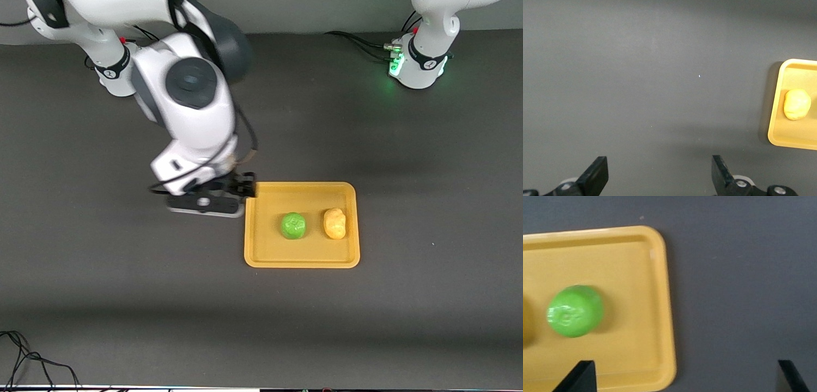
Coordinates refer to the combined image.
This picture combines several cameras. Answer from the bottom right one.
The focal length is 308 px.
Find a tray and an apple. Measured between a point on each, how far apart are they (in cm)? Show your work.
Tray: at (630, 285), depth ~ 50.0 cm
Apple: at (575, 309), depth ~ 43.3 cm
Gap across the image ~ 6.9 cm
Depth gap = 50.0 - 43.3 = 6.7 cm
Total distance = sqrt(gap across the image**2 + depth gap**2) = sqrt(6.9**2 + 6.7**2) = 9.6 cm
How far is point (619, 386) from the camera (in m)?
0.49
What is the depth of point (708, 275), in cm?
50.7
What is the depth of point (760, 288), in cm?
51.4
